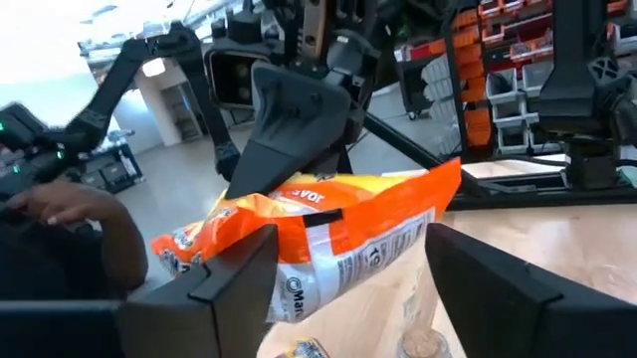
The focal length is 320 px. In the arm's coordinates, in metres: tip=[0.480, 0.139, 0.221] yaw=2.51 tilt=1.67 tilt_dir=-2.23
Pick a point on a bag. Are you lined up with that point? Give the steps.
Bag: pixel (337, 233)
Where the gripper would land, going straight down: (353, 241)
Offset right in the picture: about -0.004 m
Offset up in the picture: about 0.001 m
Picture right, in the arm's axes = (cos(yaw), sin(yaw)) = (cos(2.51), sin(2.51)) = (-0.807, 0.590)
Picture up, in the arm's axes = (-sin(yaw), cos(yaw)) = (-0.590, -0.807)
Move = offset right * picture right + offset up * picture up = -0.004 * (-0.807, 0.590) + 0.001 * (-0.590, -0.807) = (0.003, -0.003) m
New position = tip + move = (0.480, 0.139) + (0.003, -0.003) = (0.483, 0.136) m
Length of the move = sqrt(0.003^2 + (-0.003)^2) = 0.004 m
Lined up (within 0.02 m)? 0.004 < 0.02, so yes
